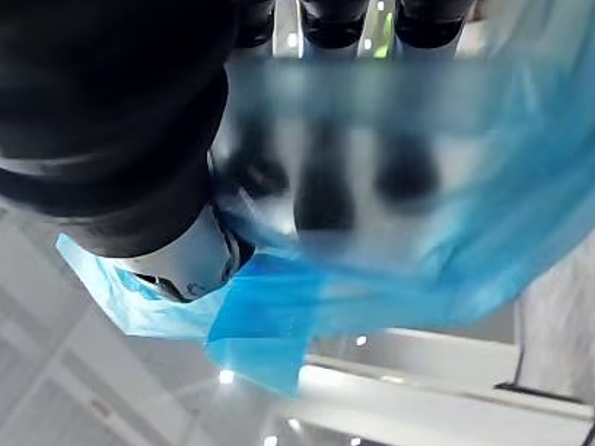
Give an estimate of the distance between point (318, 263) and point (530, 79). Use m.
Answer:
0.079 meters.
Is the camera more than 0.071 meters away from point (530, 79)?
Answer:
Yes.
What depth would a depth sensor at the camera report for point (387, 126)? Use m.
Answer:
0.117 meters.
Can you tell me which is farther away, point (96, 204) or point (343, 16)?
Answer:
Point (343, 16).
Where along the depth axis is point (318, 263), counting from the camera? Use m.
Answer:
0.139 meters.
